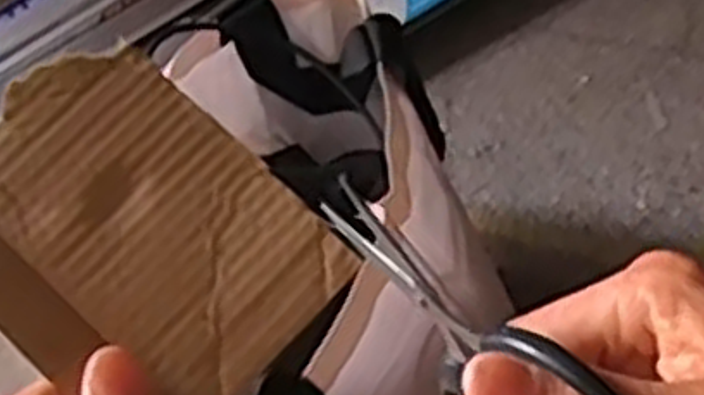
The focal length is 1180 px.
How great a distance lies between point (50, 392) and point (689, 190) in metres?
0.764

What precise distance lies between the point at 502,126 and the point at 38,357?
0.782 m

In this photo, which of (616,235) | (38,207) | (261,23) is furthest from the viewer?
(616,235)

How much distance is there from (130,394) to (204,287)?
37 millimetres

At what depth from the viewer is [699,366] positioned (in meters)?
0.303

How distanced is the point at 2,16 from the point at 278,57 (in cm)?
45.4

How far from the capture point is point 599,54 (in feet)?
3.538

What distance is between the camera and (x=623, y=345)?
323 mm

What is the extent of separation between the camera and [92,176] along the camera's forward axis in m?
0.322

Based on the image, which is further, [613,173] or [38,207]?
[613,173]

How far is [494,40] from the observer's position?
110.4 centimetres

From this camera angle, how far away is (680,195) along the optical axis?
38.20 inches

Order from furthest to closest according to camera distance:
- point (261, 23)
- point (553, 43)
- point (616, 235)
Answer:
point (553, 43) → point (616, 235) → point (261, 23)

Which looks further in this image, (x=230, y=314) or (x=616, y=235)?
(x=616, y=235)

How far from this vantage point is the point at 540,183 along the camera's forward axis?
1.012 metres

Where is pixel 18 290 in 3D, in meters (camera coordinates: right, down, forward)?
(-0.089, 0.025, 0.311)

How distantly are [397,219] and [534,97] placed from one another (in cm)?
42.3

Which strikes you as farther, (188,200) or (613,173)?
(613,173)

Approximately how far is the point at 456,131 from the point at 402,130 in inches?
13.20

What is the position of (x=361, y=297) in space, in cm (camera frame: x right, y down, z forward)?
(0.5, 5.5, 64.3)

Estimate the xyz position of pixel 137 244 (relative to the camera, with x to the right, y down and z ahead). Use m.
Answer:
(-0.059, 0.013, 0.321)

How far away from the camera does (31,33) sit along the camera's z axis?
3.659 ft

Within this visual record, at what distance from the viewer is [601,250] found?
0.968 metres
